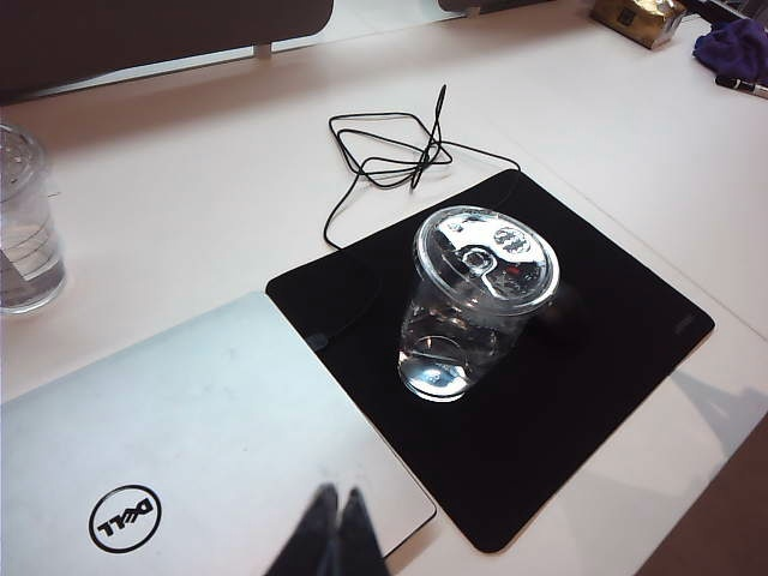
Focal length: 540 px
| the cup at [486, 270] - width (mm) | 82 |
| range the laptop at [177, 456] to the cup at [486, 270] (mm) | 239 |
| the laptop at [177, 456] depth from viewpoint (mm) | 366 |
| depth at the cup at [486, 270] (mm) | 345 |
